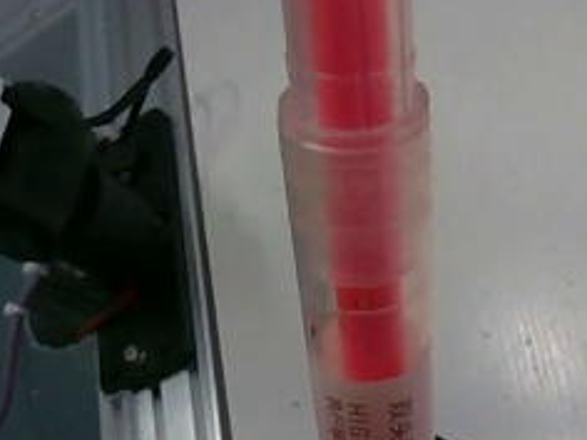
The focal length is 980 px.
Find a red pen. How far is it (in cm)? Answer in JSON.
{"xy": [354, 108], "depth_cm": 6.4}
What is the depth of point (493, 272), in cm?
51.0
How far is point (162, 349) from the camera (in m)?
0.59
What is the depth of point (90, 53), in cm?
74.5
